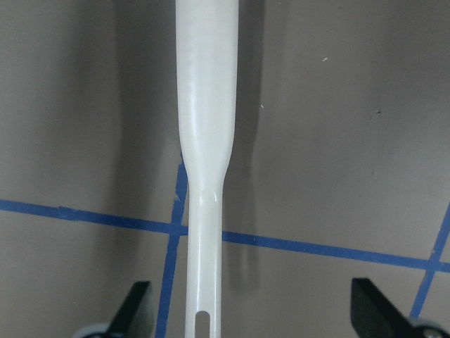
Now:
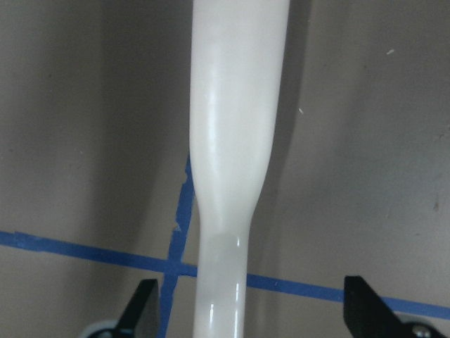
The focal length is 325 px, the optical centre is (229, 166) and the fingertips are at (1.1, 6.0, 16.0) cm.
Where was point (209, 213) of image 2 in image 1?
[194, 180]
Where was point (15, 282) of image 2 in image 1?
[59, 244]
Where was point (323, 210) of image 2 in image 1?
[285, 181]
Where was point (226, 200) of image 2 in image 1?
[206, 169]
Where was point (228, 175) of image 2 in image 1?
[205, 152]
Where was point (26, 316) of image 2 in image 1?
[67, 271]
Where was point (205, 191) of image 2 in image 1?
[191, 163]
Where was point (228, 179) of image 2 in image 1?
[206, 155]
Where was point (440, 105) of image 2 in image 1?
[367, 96]
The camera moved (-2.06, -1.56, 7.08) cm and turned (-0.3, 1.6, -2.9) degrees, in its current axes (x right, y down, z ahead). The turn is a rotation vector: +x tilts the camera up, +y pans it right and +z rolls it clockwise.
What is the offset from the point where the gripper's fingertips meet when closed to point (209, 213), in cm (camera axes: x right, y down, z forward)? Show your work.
Same point in image 1: (194, 180)
Lens distortion: small
Corrected for the turn = (194, 180) rotated by (0.3, -1.6, 2.9) degrees = (184, 176)
Disparity in y = 176 - 213 = -37 px
Pixels from centre = 176 - 166 = 10 px
Depth = (focal length × move down - pixels from centre × move ahead) / disparity = (325 × (-1.56) - 10 × 7.08) / (-37) = (-507 - 70.8) / (-37) = -577.8 / (-37) = 15.6 cm
Right of the camera = (x - centre x) × depth / focal length = (209 - 229) × 15.6 / 325 = -1.0 cm
Down from the camera = (y - centre y) × depth / focal length = (213 - 166) × 15.6 / 325 = 2.3 cm
Offset = (right, down, depth) - fingertips = (-1.0, 2.3, 15.6) - (1.1, 6.0, 16.0) = (-2.1, -3.7, -0.4) cm
Between the fingers? no
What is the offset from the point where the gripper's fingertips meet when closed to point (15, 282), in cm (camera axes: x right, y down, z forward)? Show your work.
Same point in image 1: (59, 244)
Lens distortion: small
Corrected for the turn = (59, 244) rotated by (0.3, -1.6, 2.9) degrees = (44, 234)
Disparity in y = 234 - 282 = -48 px
Pixels from centre = 234 - 166 = 68 px
Depth = (focal length × move down - pixels from centre × move ahead) / disparity = (325 × (-1.56) - 68 × 7.08) / (-48) = (-507 - 481.44) / (-48) = -988.44 / (-48) = 20.6 cm
Right of the camera = (x - centre x) × depth / focal length = (15 - 229) × 20.6 / 325 = -13.6 cm
Down from the camera = (y - centre y) × depth / focal length = (282 - 166) × 20.6 / 325 = 7.4 cm
Offset = (right, down, depth) - fingertips = (-13.6, 7.4, 20.6) - (1.1, 6.0, 16.0) = (-14.7, 1.4, 4.6) cm
Between the fingers? no
